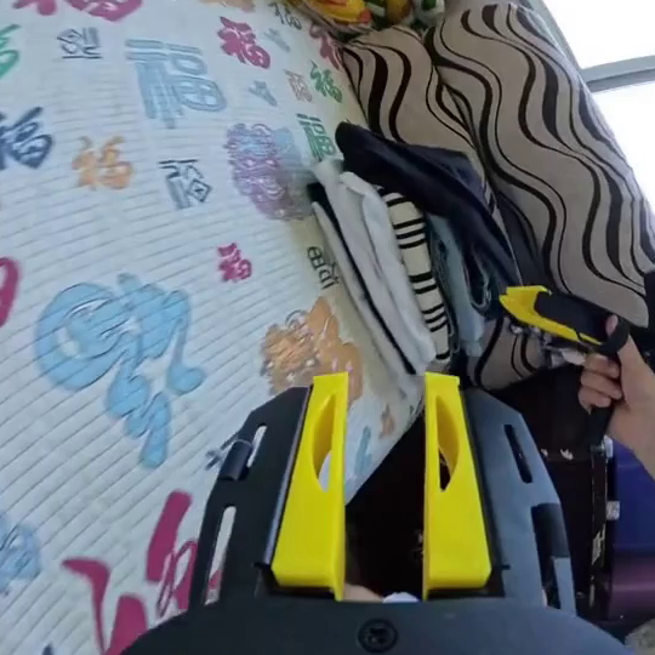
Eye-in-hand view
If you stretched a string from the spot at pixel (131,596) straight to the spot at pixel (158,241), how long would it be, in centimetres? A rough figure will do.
~33 centimetres.

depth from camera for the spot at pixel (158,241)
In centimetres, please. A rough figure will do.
~33 centimetres.

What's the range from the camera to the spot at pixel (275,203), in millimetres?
~474 millimetres.

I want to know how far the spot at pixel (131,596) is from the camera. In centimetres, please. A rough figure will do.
~21 centimetres.

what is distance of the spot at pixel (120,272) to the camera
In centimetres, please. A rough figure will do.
~29 centimetres.

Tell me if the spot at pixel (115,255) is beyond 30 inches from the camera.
No.

